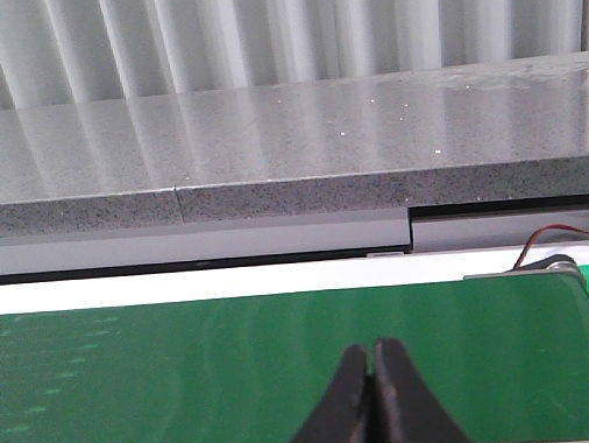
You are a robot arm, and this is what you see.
### Figure out the distance from the fingertips to the green belt @ (292, 361).
A: 22.5 cm
B: 40.1 cm
A

